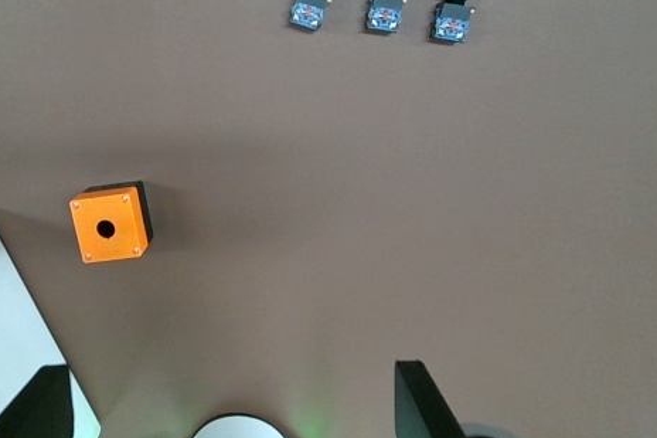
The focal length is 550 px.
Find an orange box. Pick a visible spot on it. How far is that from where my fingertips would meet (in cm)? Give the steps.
Where the fingertips would meet: pixel (233, 372), depth ≈ 16.4 cm
Orange box: pixel (111, 213), depth ≈ 63.3 cm
Ahead = object depth - fingertip depth = 63.3 - 16.4 = 46.9 cm
Right of the fingertips ≈ -17.2 cm
Down from the fingertips ≈ -1.2 cm
Distance = √(ahead² + right² + down²) = √(46.9² + (-17.2)² + (-1.2)²) = 50.0 cm
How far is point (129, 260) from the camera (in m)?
0.71
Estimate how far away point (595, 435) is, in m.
0.75
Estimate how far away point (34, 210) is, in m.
0.70
